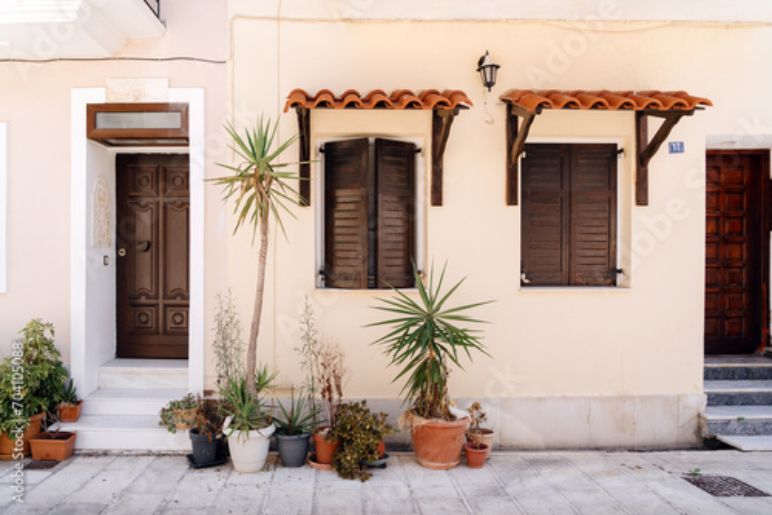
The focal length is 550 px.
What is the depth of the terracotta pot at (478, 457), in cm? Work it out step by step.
Opposite edges: (476, 443), (476, 468)
Real size ≈ 23.1 cm
Size in the image = 468 - 443 = 25 px
Distance = focal length × real size / size in the image = 550 × 23.1 / 25 = 508.2 cm
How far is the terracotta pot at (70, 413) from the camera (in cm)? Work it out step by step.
Opposite edges: (58, 408), (81, 408)
Real size ≈ 22.6 cm
Size in the image = 81 - 58 = 23 px
Distance = focal length × real size / size in the image = 550 × 22.6 / 23 = 540.4 cm
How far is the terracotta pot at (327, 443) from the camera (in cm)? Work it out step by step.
Opposite edges: (324, 427), (327, 465)
Real size ≈ 34.0 cm
Size in the image = √((327 - 324)² + (465 - 427)²) = 38 px
Distance = focal length × real size / size in the image = 550 × 34.0 / 38 = 492.1 cm
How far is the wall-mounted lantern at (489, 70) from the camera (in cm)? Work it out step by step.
Opposite edges: (486, 50), (490, 91)
Real size ≈ 40.3 cm
Size in the image = √((490 - 486)² + (91 - 50)²) = 41 px
Distance = focal length × real size / size in the image = 550 × 40.3 / 41 = 540.6 cm
